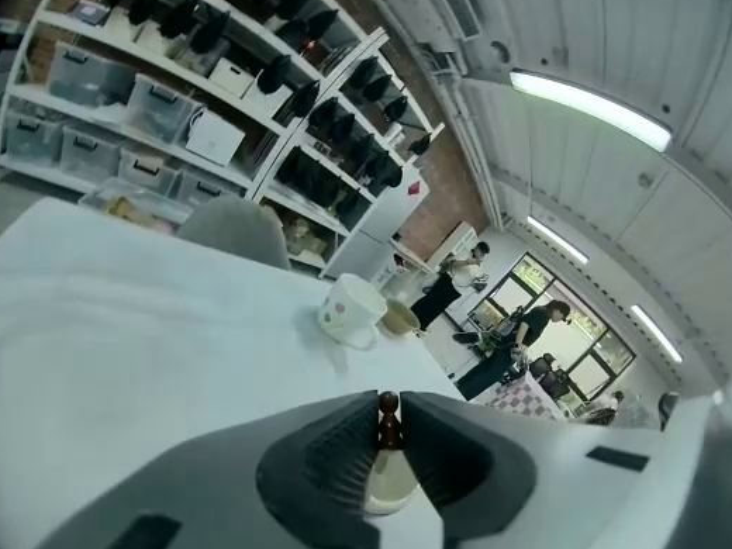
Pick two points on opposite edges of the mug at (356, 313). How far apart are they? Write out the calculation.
Real size ≈ 10.4 cm
Endpoints: (325, 295), (376, 325)
Size in the image = sqrt((376 - 325)^2 + (325 - 295)^2) = 59 px
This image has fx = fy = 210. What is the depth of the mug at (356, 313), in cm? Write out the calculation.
Depth = focal length * real size / size in the image = 210 * 10.4 / 59 = 37.0 cm
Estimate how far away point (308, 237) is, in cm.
231.1
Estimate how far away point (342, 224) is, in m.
2.374
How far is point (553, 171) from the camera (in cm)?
236.9
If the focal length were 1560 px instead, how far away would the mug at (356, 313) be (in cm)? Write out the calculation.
Depth = focal length * real size / size in the image = 1560 * 10.4 / 59 = 275.0 cm
